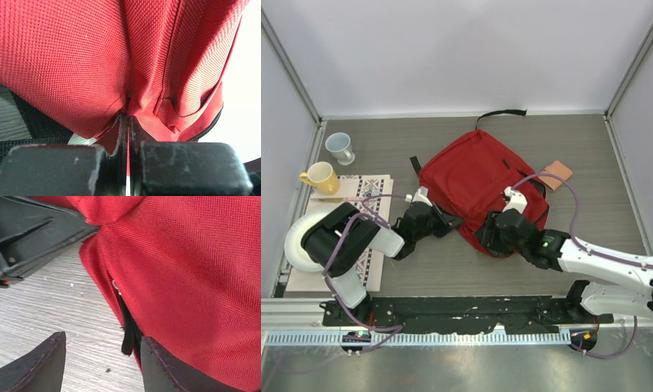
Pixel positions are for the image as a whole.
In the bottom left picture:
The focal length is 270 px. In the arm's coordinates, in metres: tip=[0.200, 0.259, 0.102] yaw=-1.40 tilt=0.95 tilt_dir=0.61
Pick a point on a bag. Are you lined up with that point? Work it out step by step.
Bag: pixel (214, 249)
Spot straight below the gripper: (145, 329)
Gap right in the picture ≈ 0.053 m
Gap up in the picture ≈ 0.053 m
Picture right, in the arm's axes = (cos(yaw), sin(yaw)) = (cos(-1.40), sin(-1.40)) = (0.170, -0.985)
Picture up, in the arm's axes = (-sin(yaw), cos(yaw)) = (0.985, 0.170)
Move = gap right × picture right + gap up × picture up = 0.053 × (0.170, -0.985) + 0.053 × (0.985, 0.170) = (0.061, -0.043) m
Goal = tip + move = (0.200, 0.259) + (0.061, -0.043) = (0.261, 0.216) m
Distance to move = √(0.061² + (-0.043)²) = 0.075 m
Lined up (within 0.02 m)? 0.075 ≥ 0.02, so no
